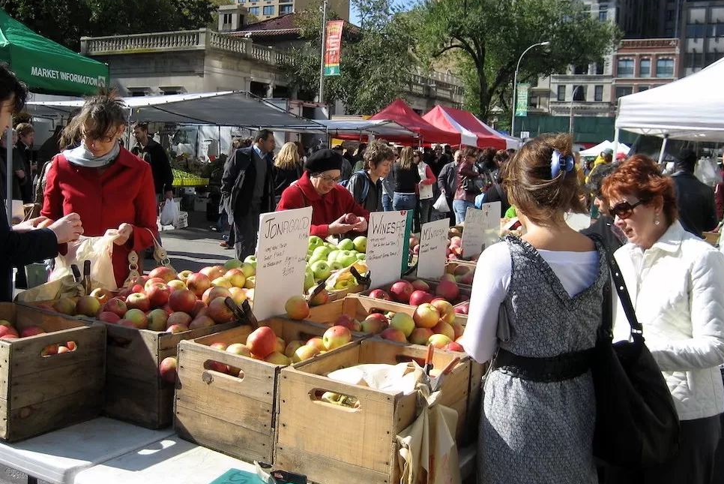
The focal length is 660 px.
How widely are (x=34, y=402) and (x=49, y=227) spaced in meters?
0.71

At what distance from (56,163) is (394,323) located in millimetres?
1979

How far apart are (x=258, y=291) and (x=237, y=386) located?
56 centimetres

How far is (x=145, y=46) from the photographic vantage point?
30412mm

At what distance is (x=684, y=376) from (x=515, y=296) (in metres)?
0.92

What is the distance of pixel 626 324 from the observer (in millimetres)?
2115

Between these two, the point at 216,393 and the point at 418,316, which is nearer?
the point at 216,393

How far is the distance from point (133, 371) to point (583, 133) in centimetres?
6244

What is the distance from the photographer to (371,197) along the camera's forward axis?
7372 millimetres

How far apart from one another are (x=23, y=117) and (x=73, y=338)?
8.67 m

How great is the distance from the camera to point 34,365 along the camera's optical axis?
2022mm

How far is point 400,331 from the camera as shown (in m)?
2.60

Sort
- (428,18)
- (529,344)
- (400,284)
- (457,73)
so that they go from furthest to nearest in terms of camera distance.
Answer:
1. (457,73)
2. (428,18)
3. (400,284)
4. (529,344)

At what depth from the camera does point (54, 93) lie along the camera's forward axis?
20.7ft

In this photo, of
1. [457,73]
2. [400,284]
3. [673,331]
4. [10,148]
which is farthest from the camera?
[457,73]

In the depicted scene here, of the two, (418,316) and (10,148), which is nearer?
(418,316)

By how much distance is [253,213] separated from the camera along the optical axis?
8034 mm

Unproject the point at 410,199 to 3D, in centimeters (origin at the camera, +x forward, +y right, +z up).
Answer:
(1118, 82, 72)

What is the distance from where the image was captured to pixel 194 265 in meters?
9.31

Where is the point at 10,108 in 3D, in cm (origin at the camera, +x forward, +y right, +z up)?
(240, -127, 48)

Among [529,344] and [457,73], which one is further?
[457,73]

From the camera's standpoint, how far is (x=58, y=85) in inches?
222

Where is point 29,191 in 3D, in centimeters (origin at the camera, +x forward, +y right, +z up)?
(929, -466, 70)
